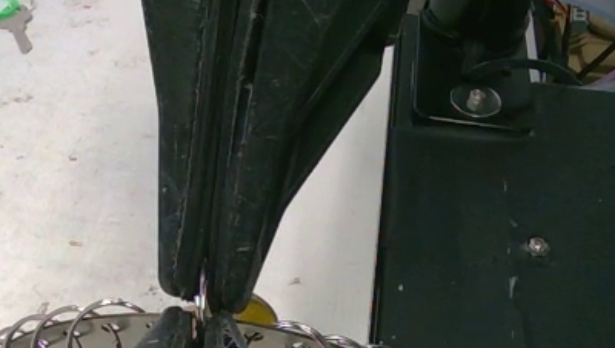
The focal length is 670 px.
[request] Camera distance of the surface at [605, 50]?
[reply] 47.8 cm
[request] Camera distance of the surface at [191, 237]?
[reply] 13.5 cm
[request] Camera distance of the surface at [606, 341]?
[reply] 32.2 cm
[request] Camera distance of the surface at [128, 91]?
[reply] 41.6 cm
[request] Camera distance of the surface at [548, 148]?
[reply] 40.6 cm
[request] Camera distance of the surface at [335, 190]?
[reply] 37.4 cm
